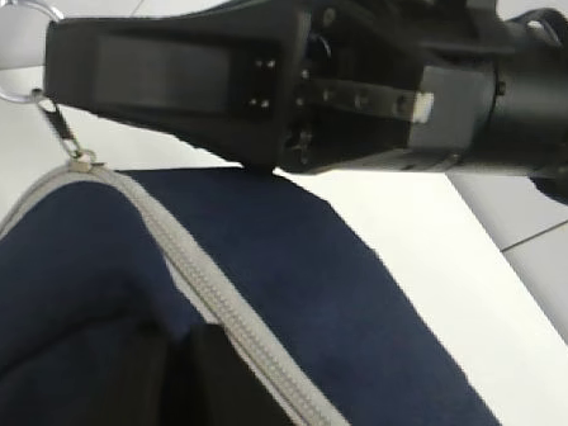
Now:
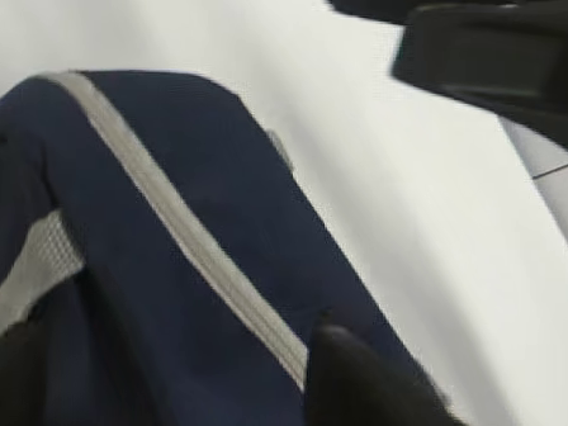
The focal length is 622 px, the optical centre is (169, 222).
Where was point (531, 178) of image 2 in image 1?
[500, 250]
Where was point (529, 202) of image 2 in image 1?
[503, 278]
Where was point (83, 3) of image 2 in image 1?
[20, 106]
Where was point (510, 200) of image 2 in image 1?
[486, 279]
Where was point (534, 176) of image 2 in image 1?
[502, 249]
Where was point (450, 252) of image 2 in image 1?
[445, 345]
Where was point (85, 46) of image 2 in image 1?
[27, 154]
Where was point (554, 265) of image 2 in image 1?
[541, 343]
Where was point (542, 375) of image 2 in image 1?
out of view
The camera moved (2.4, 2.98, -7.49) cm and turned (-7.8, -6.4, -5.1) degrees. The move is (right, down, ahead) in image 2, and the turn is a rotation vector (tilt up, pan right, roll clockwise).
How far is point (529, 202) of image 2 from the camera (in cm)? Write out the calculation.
Same point in image 1: (503, 278)
Lens distortion: small
Without the rotation = (503, 278) rotated by (7.8, 6.4, 5.1) degrees = (593, 229)
Shift in x = 593 - 529 = 64 px
Pixels from centre = 593 - 169 = 424 px
Depth = (focal length × move right - pixels from centre × move ahead) / shift = (622 × 2.4 - 424 × (-7.49)) / 64 = (1492.8 - (-3175.76)) / 64 = 4668.56 / 64 = 72.9 cm
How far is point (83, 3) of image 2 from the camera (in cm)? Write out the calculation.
Same point in image 1: (20, 106)
Lens distortion: small
Without the rotation = (20, 106) rotated by (7.8, 6.4, 5.1) degrees = (103, 9)
Shift in x = 103 - 83 = 20 px
Pixels from centre = 103 - 169 = -66 px
Depth = (focal length × move right - pixels from centre × move ahead) / shift = (622 × 2.4 - (-66) × (-7.49)) / 20 = (1492.8 - 494.34) / 20 = 998.46 / 20 = 49.9 cm
